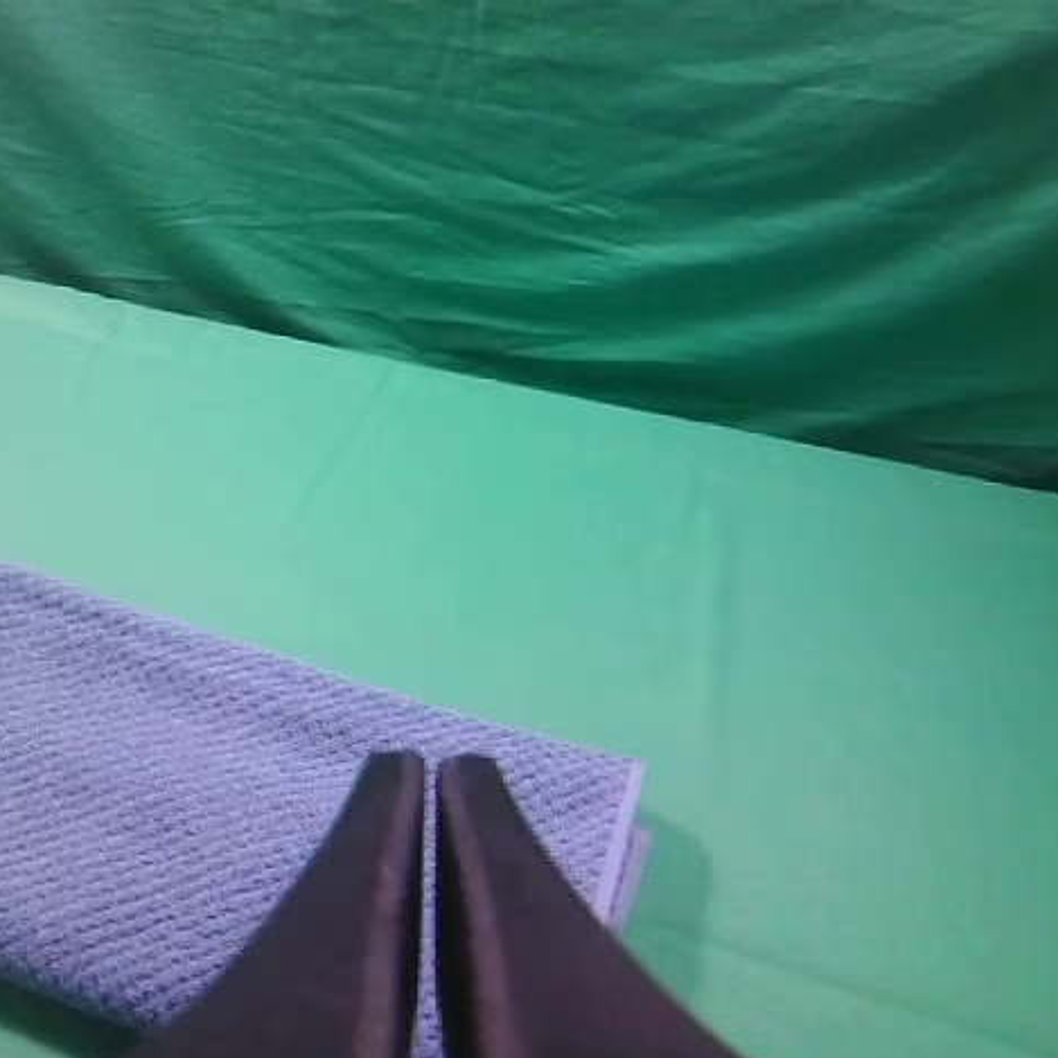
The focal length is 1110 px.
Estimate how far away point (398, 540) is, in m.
0.672
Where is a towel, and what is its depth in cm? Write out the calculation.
Pixel: (59, 788)
Edges: (120, 1020), (239, 644)
Span in pixels = sqrt((239 - 120)^2 + (1020 - 644)^2) = 394 px
Real span ≈ 18.5 cm
Depth = focal length * real span / span in pixels = 1110 * 18.5 / 394 = 52.1 cm
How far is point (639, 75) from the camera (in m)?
0.645
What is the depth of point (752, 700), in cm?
57.5
